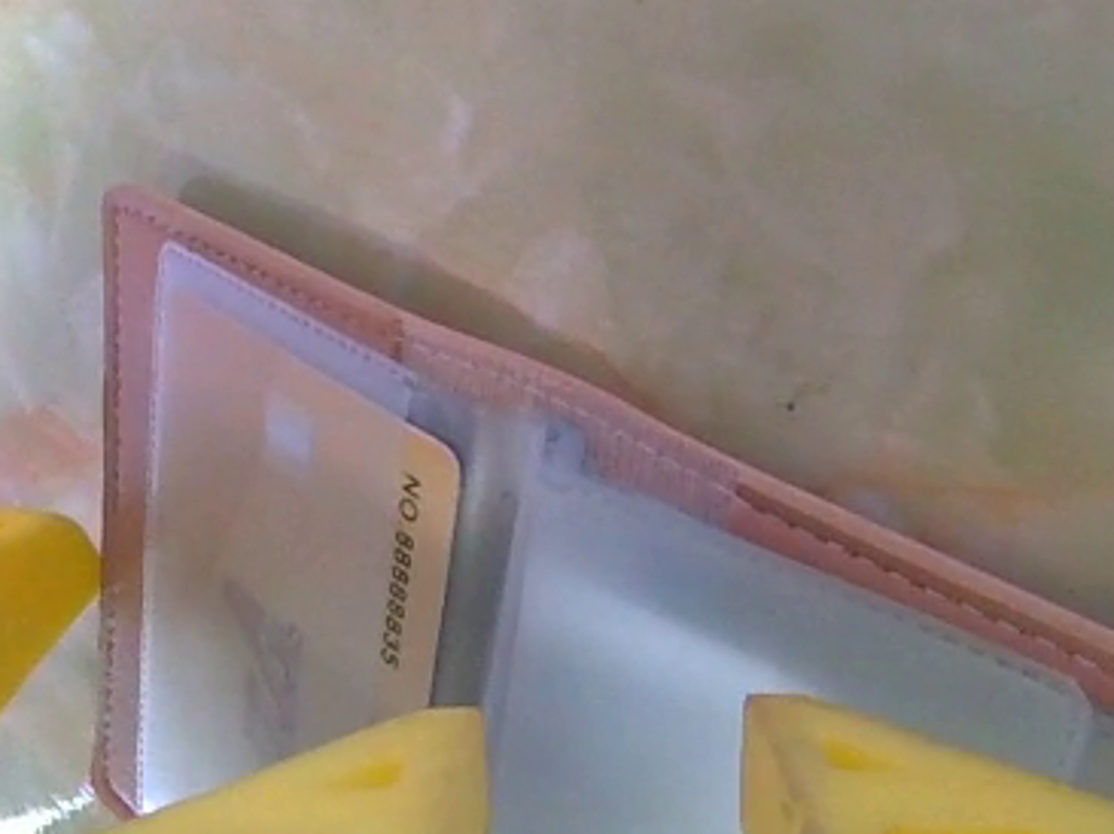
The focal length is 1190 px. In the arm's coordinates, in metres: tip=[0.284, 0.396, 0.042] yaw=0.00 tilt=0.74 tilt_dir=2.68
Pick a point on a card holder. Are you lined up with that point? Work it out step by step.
Card holder: at (637, 579)
Where the gripper would land if lowered straight down: (763, 656)
Offset right in the picture ~ -0.013 m
Offset up in the picture ~ 0.005 m
Picture right, in the arm's axes = (cos(yaw), sin(yaw)) = (cos(0.00), sin(0.00)) = (1.000, 0.000)
Picture up, in the arm's axes = (-sin(yaw), cos(yaw)) = (0.000, 1.000)
Move = offset right * picture right + offset up * picture up = -0.013 * (1.000, 0.000) + 0.005 * (0.000, 1.000) = (-0.013, 0.005) m
Goal = tip + move = (0.284, 0.396) + (-0.013, 0.005) = (0.271, 0.401) m
Length of the move = sqrt((-0.013)**2 + 0.005**2) = 0.014 m
Lined up (within 0.02 m)? 0.014 < 0.02, so yes
